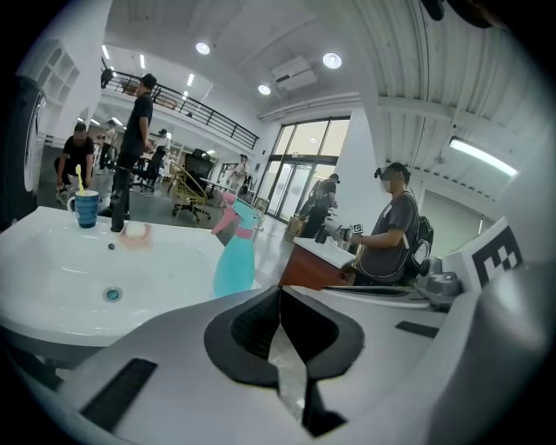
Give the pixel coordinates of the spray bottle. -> (x=234, y=261)
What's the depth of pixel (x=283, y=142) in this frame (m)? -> 5.13 meters
